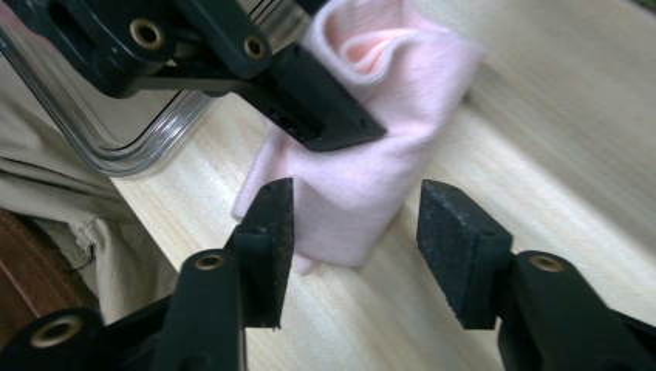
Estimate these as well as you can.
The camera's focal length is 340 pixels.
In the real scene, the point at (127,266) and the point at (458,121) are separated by 18.0 cm, point to point.
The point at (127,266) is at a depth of 18.1 cm.
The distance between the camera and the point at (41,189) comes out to 19.2 cm.
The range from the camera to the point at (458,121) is 12.2 cm.
